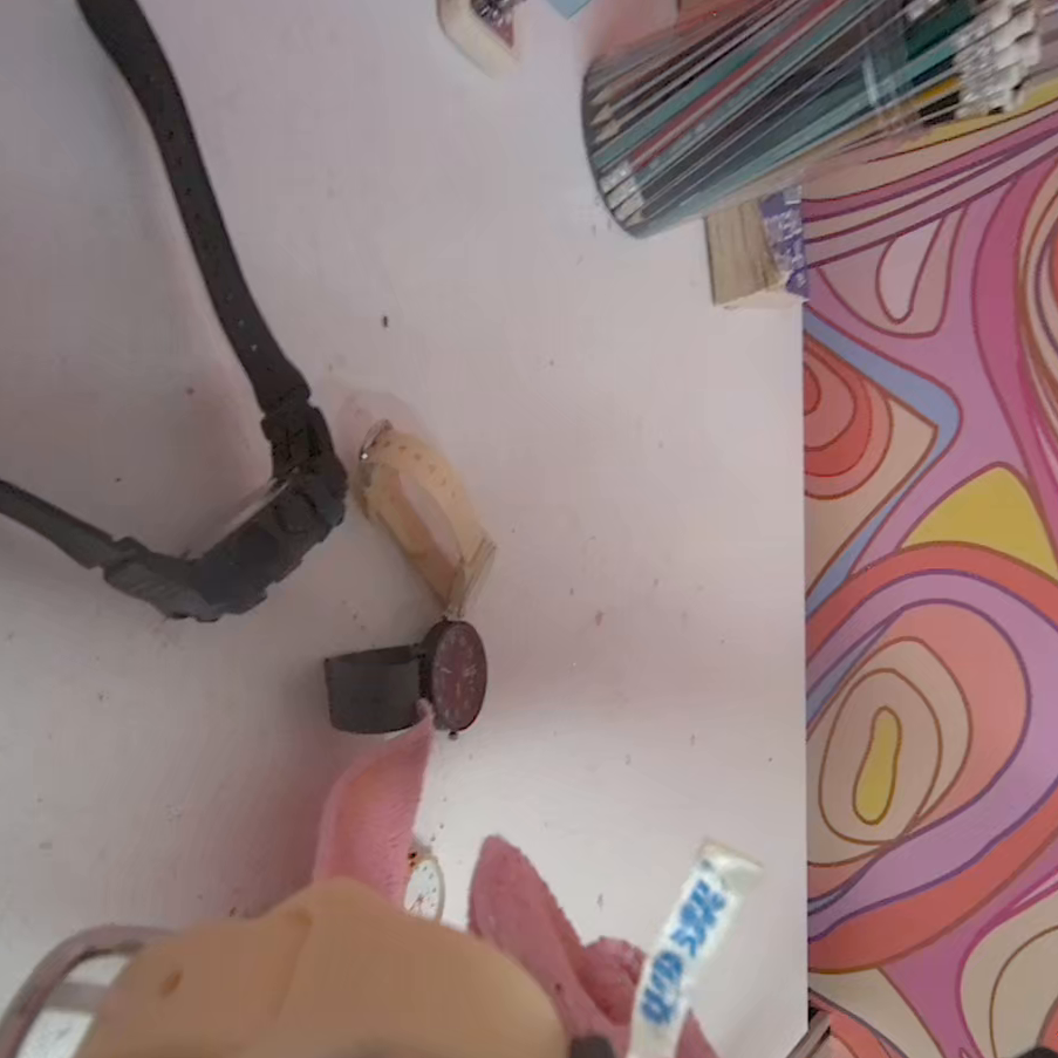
[request] To bring the beige watch at pixel x=410, y=490 to the chunky black plastic watch at pixel x=199, y=588, is the motion to the right or to the left in the image?
[reply] Left
[request] Considering only width, is the beige watch at pixel x=410, y=490 narrow enough to pass between fingers opened to 0.8 inches?
[reply] Nope
